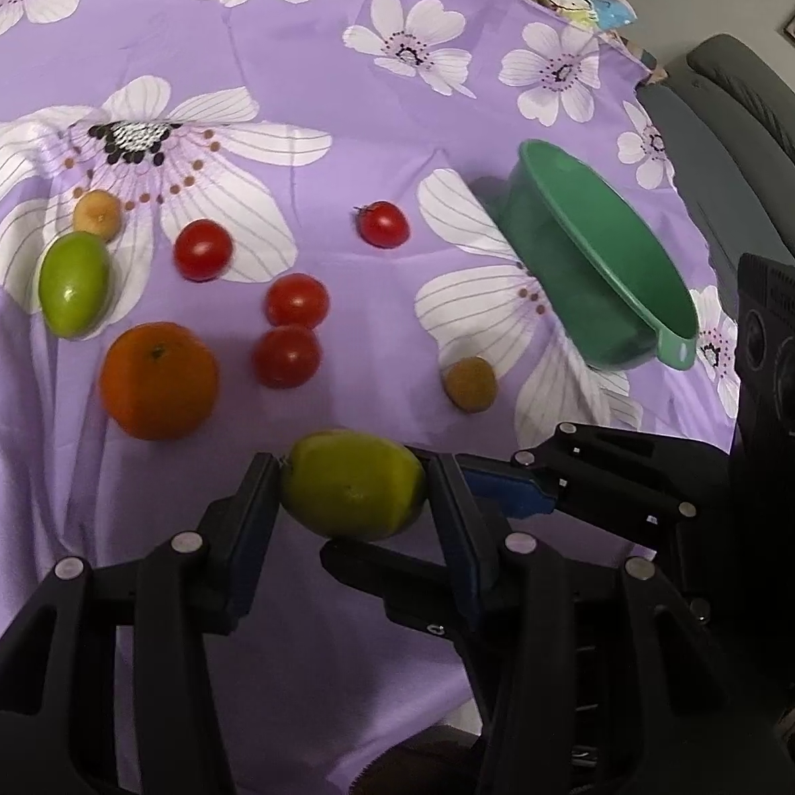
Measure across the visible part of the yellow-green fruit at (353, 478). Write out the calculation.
Actual size ≈ 3.0 cm
Endpoints: (347, 538), (358, 431)
Apparent size = √((358 - 347)² + (538 - 431)²) = 108 px
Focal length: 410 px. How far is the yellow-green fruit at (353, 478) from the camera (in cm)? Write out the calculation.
Depth = focal length · actual size / apparent size = 410 · 3.0 / 108 = 11.4 cm
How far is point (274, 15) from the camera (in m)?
0.384
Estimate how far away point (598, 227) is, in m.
0.347
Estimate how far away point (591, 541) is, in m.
0.178
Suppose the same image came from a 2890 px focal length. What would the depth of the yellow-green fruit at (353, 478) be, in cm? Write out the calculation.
Depth = focal length · actual size / apparent size = 2890 · 3.0 / 108 = 80.3 cm
